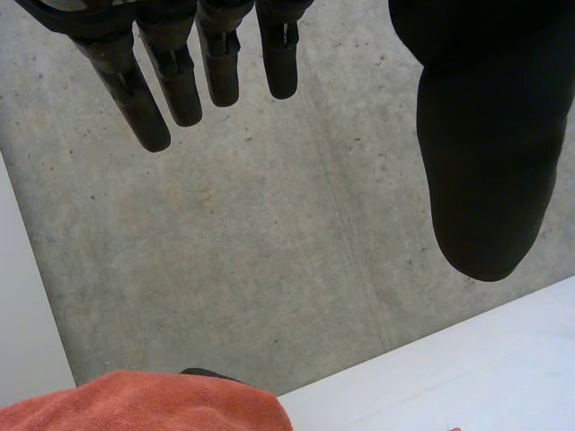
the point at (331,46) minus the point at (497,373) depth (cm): 22
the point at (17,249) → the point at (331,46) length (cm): 70
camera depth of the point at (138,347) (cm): 65
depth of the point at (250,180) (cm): 69
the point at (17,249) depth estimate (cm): 60
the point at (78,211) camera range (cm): 65
